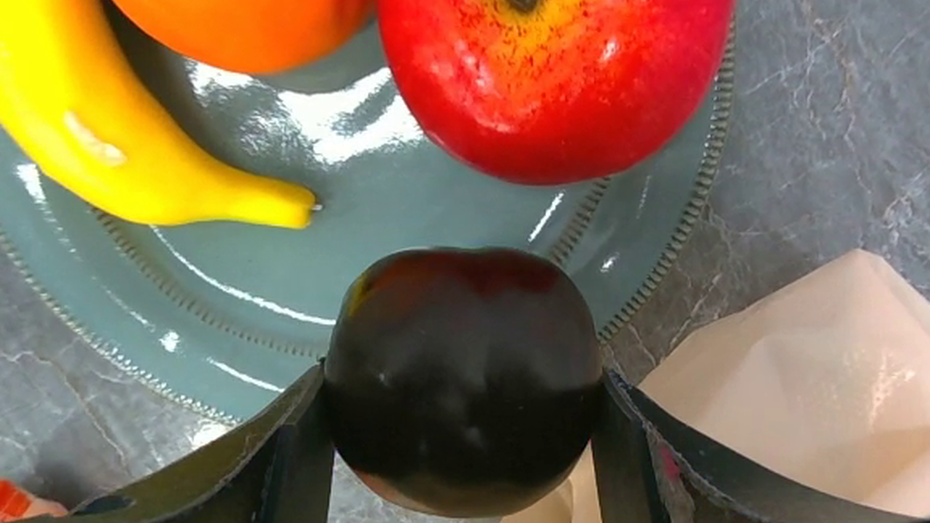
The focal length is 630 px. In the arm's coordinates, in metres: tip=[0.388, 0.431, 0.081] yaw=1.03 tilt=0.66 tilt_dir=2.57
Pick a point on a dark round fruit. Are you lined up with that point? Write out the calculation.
Dark round fruit: at (465, 393)
Spot straight below the gripper: (466, 381)
Offset right in the picture ≈ -0.001 m
Offset up in the picture ≈ 0.009 m
Picture right, in the arm's axes = (cos(yaw), sin(yaw)) = (cos(1.03), sin(1.03)) = (0.515, 0.857)
Picture up, in the arm's axes = (-sin(yaw), cos(yaw)) = (-0.857, 0.515)
Move = offset right × picture right + offset up × picture up = -0.001 × (0.515, 0.857) + 0.009 × (-0.857, 0.515) = (-0.008, 0.004) m
New position = tip + move = (0.388, 0.431) + (-0.008, 0.004) = (0.380, 0.435) m
Distance to move = √((-0.008)² + 0.004²) = 0.009 m
Lined up (within 0.02 m)? 0.009 < 0.02, so yes
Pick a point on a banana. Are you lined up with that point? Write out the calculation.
Banana: at (42, 57)
Spot straight below the gripper: (466, 381)
Offset right in the picture ≈ -0.101 m
Offset up in the picture ≈ 0.077 m
Picture right, in the arm's axes = (cos(yaw), sin(yaw)) = (cos(1.03), sin(1.03)) = (0.515, 0.857)
Picture up, in the arm's axes = (-sin(yaw), cos(yaw)) = (-0.857, 0.515)
Move = offset right × picture right + offset up × picture up = -0.101 × (0.515, 0.857) + 0.077 × (-0.857, 0.515) = (-0.118, -0.047) m
New position = tip + move = (0.388, 0.431) + (-0.118, -0.047) = (0.270, 0.384) m
Distance to move = √((-0.118)² + (-0.047)²) = 0.127 m
Lined up (within 0.02 m)? 0.127 ≥ 0.02, so no
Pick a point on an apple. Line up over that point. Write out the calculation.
Apple: at (554, 33)
Spot straight below the gripper: (466, 381)
Offset right in the picture ≈ 0.017 m
Offset up in the picture ≈ 0.074 m
Picture right, in the arm's axes = (cos(yaw), sin(yaw)) = (cos(1.03), sin(1.03)) = (0.515, 0.857)
Picture up, in the arm's axes = (-sin(yaw), cos(yaw)) = (-0.857, 0.515)
Move = offset right × picture right + offset up × picture up = 0.017 × (0.515, 0.857) + 0.074 × (-0.857, 0.515) = (-0.055, 0.053) m
New position = tip + move = (0.388, 0.431) + (-0.055, 0.053) = (0.333, 0.484) m
Distance to move = √((-0.055)² + 0.053²) = 0.076 m
Lined up already (within 0.02 m)? 0.076 ≥ 0.02, so no
